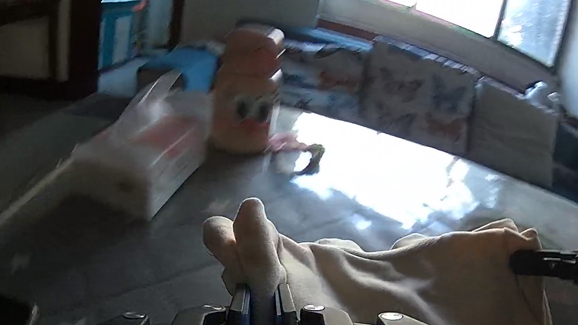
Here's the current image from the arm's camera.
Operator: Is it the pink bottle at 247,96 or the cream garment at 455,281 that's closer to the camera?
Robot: the cream garment
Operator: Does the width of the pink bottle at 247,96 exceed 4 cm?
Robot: yes
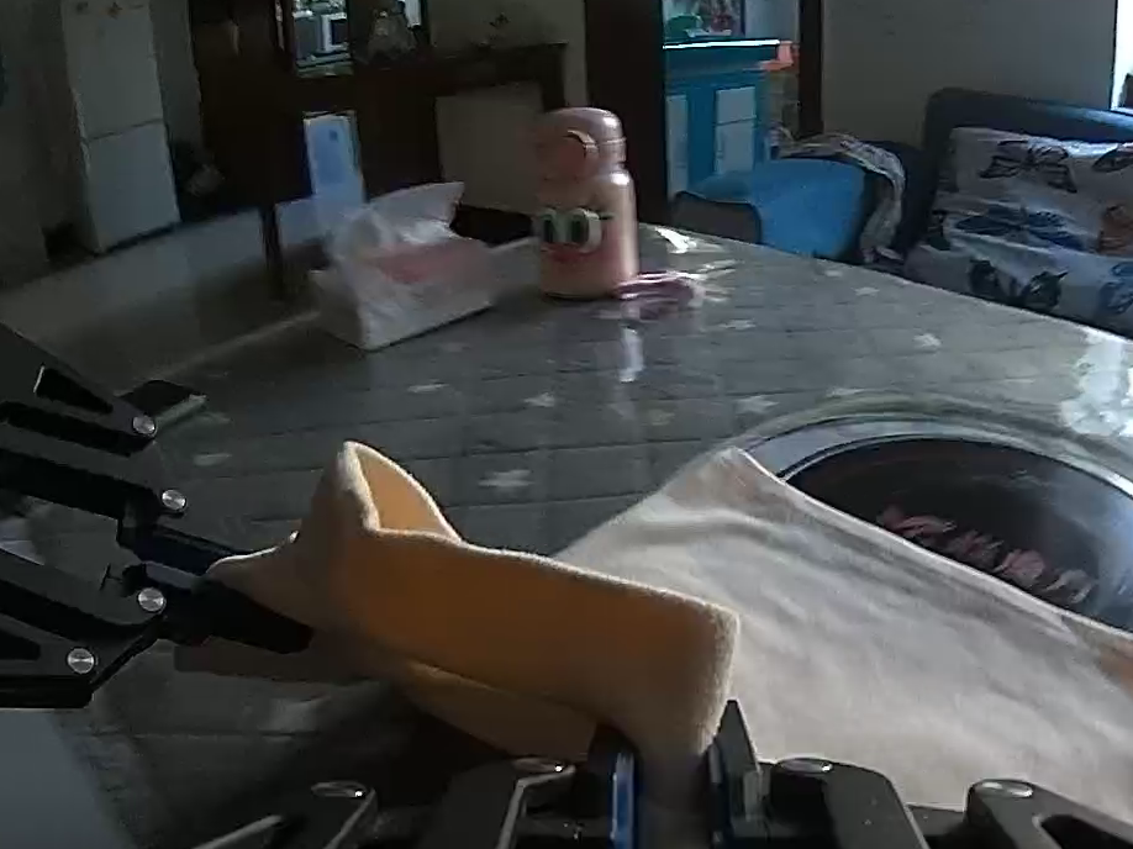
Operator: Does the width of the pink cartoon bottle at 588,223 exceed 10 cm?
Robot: no
